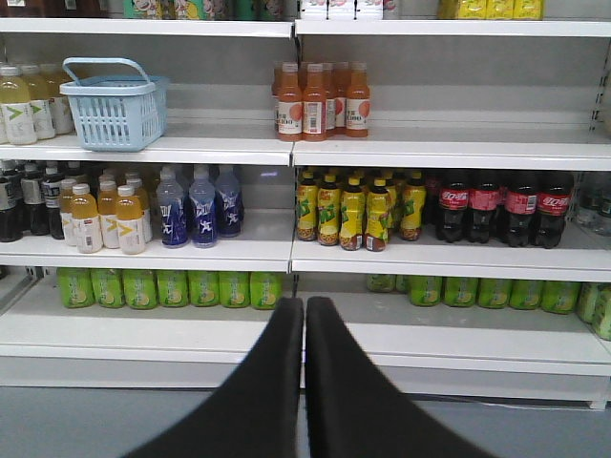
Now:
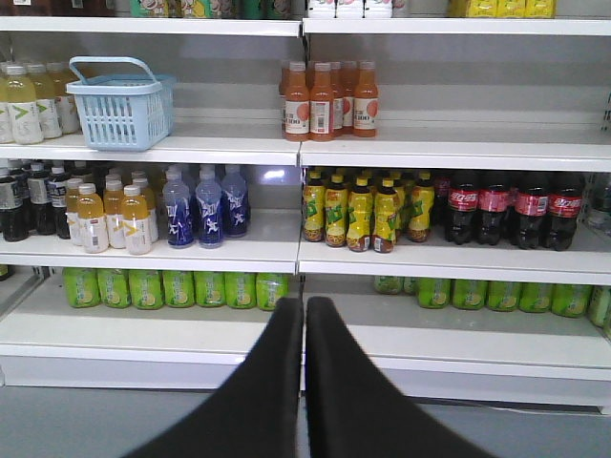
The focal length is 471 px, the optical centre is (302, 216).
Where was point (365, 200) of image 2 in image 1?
[357, 200]
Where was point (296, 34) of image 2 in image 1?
[288, 35]
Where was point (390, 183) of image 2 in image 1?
[382, 183]
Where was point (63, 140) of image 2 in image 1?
[57, 141]
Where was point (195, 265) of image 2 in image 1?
[189, 265]
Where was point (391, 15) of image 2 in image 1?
[383, 17]
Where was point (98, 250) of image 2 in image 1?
[92, 250]
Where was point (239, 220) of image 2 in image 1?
[232, 220]
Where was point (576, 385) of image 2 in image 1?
[565, 380]
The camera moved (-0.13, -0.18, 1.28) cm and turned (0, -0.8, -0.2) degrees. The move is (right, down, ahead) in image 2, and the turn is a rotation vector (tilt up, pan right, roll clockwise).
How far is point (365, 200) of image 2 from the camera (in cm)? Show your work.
Match in image 1: (357, 200)
Lens distortion: small
With the camera's turn undone = (357, 200) rotated by (0, 0.8, 0.2) degrees = (364, 200)
Parallax in x = 364 - 365 = -1 px, too small to triangulate
Depth by eye ≈ 124.4 cm
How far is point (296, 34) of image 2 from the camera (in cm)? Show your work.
Match in image 1: (288, 35)
Lens distortion: small
With the camera's turn undone = (288, 35) rotated by (0, 0.8, 0.2) degrees = (295, 35)
Parallax in x = 295 - 296 = -1 px, too small to triangulate
Depth by eye ≈ 103.1 cm
